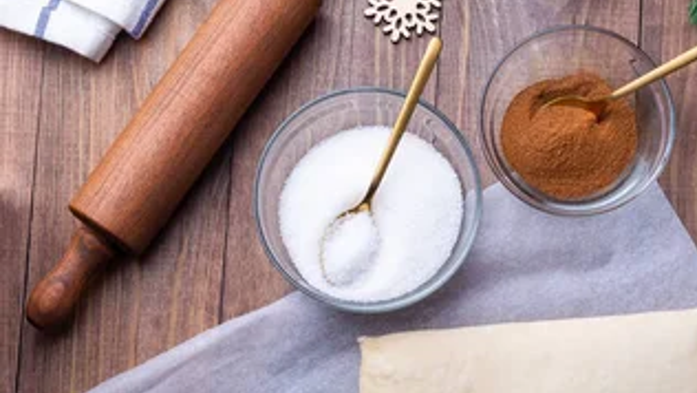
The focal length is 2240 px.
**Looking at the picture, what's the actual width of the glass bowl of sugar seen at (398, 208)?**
11.4 cm.

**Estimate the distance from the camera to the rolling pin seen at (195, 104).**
111.5 cm.

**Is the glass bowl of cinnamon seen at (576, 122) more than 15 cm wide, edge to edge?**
Nope.

